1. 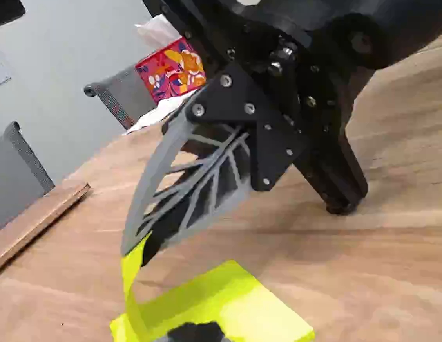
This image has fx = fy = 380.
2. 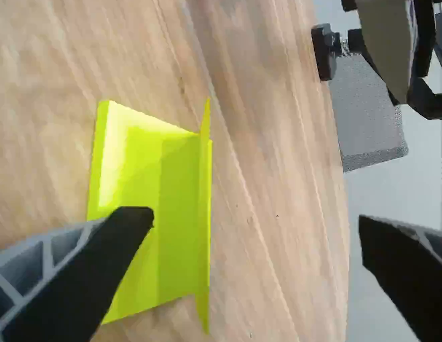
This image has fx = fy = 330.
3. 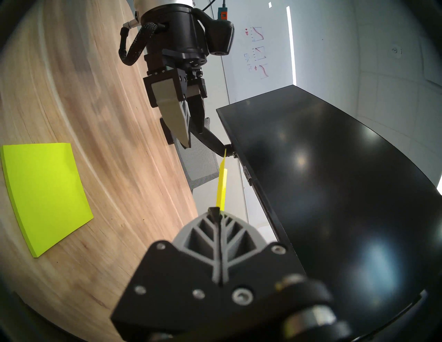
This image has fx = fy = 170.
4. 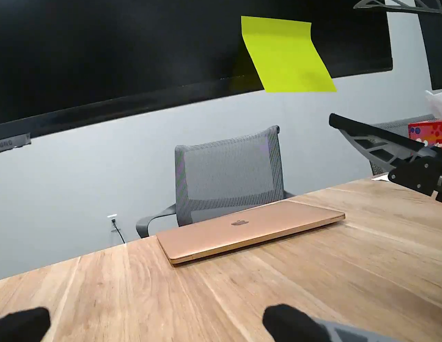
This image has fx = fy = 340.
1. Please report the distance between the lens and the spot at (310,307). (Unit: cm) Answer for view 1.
15.9 centimeters or so.
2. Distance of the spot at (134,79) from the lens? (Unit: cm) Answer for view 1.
It's 114.9 centimeters away.
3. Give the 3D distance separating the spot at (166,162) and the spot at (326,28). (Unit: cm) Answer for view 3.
Straight line: 244.7 centimeters.
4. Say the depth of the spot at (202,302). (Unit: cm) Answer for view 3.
Around 4.8 centimeters.
